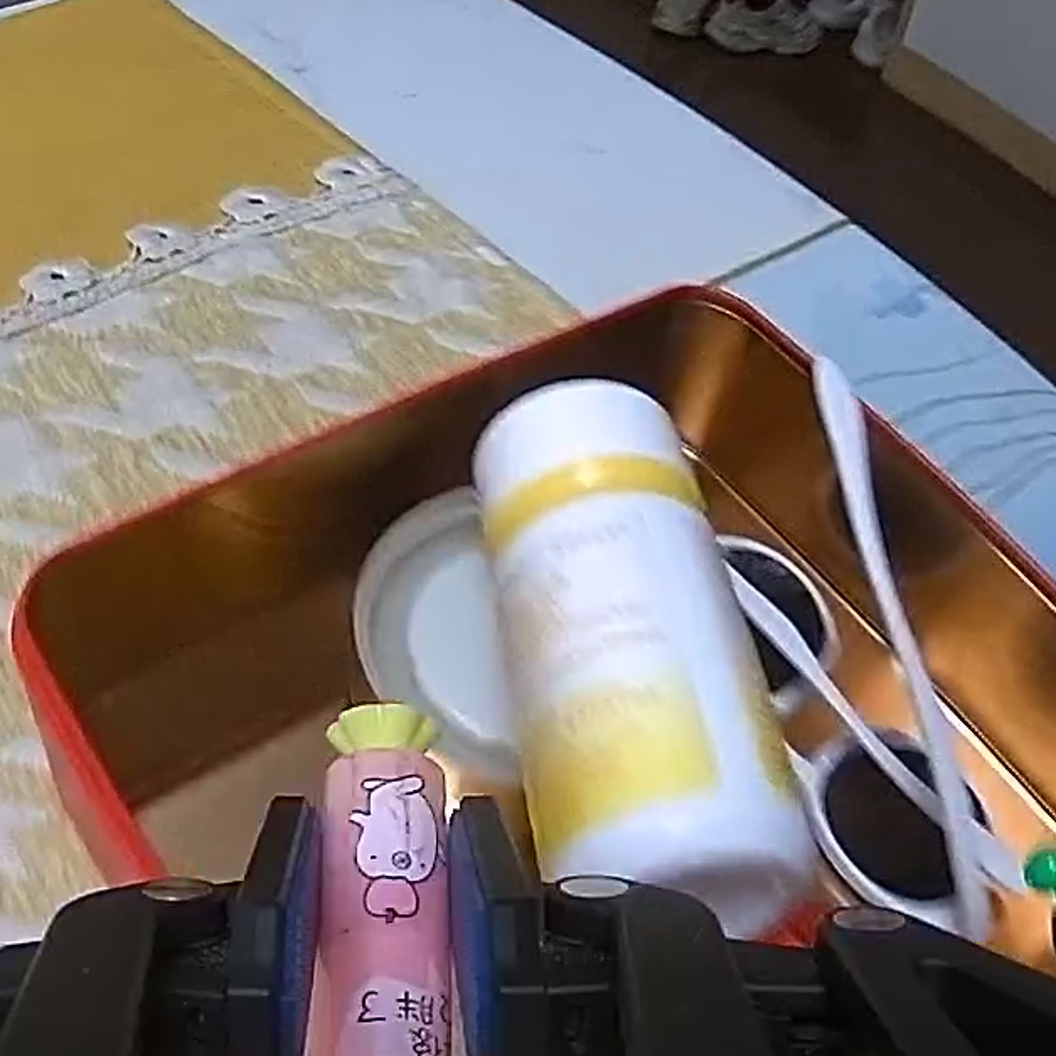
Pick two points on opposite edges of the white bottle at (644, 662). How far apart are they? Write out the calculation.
Physical size ≈ 4.2 cm
Opposite edges: (514, 704), (747, 630)
Apparent size = √((747 - 514)² + (704 - 630)²) = 244 px
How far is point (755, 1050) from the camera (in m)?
0.08
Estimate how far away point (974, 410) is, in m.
0.37
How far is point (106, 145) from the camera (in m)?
0.41
